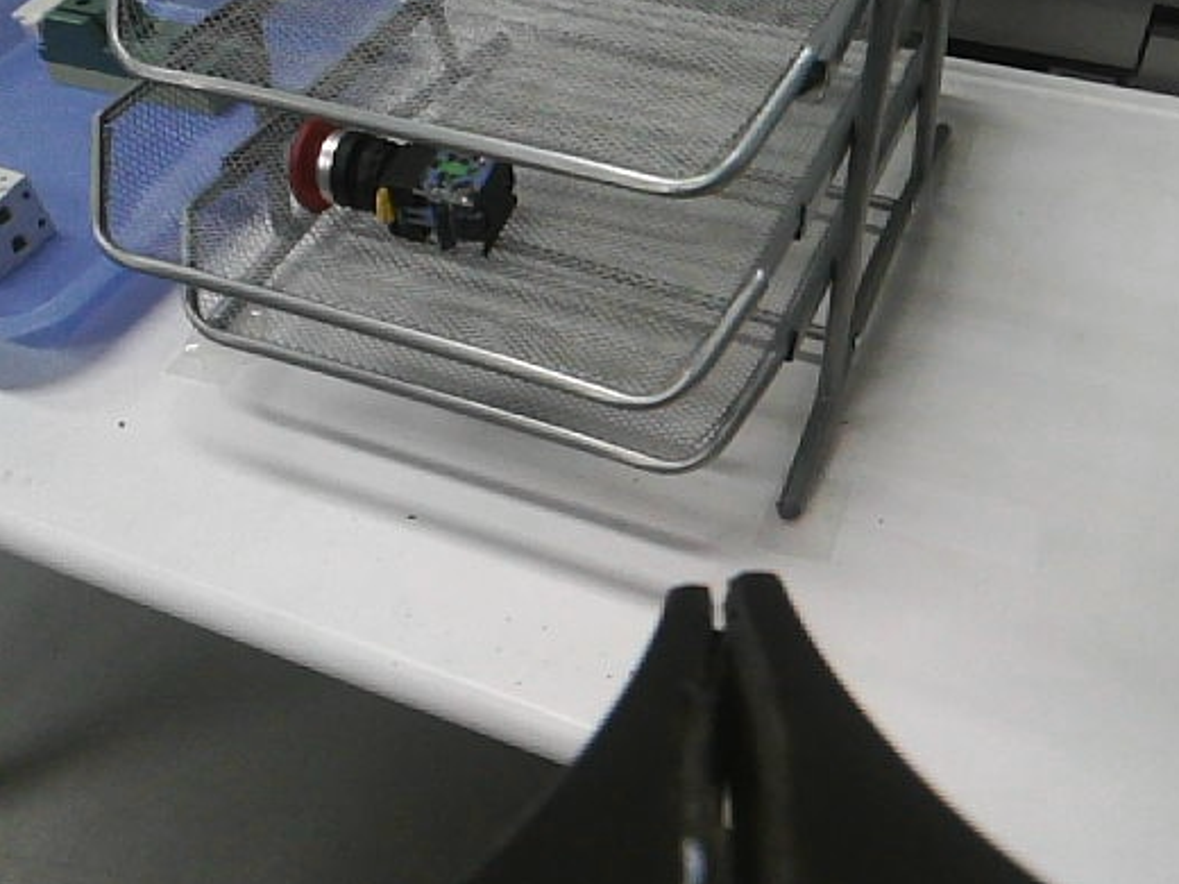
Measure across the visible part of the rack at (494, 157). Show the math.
Actual size ≈ 36.4 cm
Edge pixels: (100, 135), (924, 183)
Size in pixels = √((924 - 100)² + (183 - 135)²) = 825 px
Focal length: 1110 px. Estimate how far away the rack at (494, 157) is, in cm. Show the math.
Distance from the camera = focal length × actual size / size in pixels = 1110 × 36.4 / 825 = 49.0 cm
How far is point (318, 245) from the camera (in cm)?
44.4
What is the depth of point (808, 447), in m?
0.456
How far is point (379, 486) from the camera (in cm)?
45.7
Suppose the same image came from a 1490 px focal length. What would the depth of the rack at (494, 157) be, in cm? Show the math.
Distance from the camera = focal length × actual size / size in pixels = 1490 × 36.4 / 825 = 65.7 cm
